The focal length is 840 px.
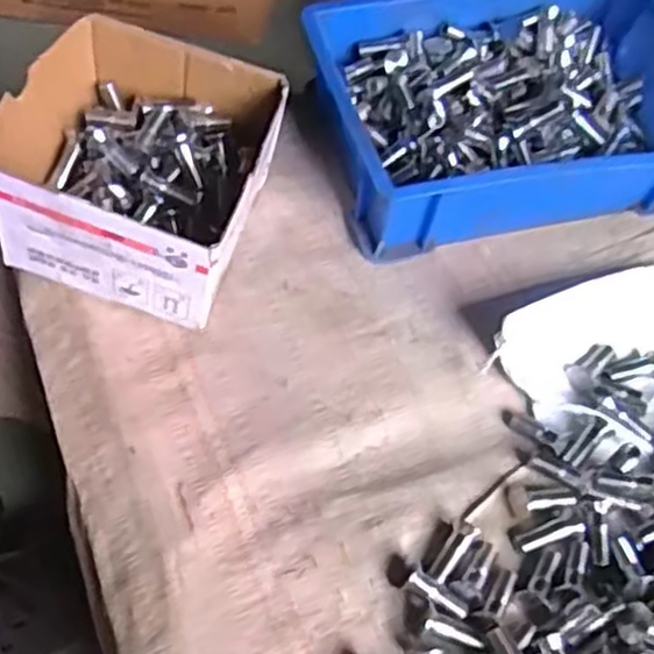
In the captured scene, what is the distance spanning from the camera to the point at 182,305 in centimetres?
48.1

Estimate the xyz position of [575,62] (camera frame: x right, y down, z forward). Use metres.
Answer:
(0.181, -0.193, 0.620)

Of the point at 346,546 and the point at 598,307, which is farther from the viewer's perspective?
the point at 598,307

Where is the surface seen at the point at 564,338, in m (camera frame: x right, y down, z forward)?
(0.150, 0.007, 0.537)

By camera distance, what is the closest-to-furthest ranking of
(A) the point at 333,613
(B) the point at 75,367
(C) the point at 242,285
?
(A) the point at 333,613
(B) the point at 75,367
(C) the point at 242,285

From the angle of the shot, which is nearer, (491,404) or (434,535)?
(434,535)

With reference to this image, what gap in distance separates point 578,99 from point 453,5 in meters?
0.110

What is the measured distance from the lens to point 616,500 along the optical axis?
0.480 meters

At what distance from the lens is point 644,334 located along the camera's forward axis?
0.560 m

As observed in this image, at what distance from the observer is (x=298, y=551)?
17.43 inches

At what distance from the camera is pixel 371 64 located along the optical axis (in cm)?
59.3

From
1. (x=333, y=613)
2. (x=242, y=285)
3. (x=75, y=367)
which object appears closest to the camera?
(x=333, y=613)

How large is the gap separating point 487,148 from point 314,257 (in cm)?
13.8

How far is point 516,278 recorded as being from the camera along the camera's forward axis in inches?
22.36

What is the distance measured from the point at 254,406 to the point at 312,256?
0.118m

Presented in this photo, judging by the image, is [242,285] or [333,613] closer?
[333,613]

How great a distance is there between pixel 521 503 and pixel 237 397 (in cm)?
17.2

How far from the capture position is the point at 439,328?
536mm

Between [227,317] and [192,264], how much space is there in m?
0.077

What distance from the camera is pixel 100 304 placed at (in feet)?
1.636

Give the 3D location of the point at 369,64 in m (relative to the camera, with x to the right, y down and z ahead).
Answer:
(0.030, -0.185, 0.594)

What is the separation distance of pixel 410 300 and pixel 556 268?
4.41 inches

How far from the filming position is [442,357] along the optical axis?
0.525 meters
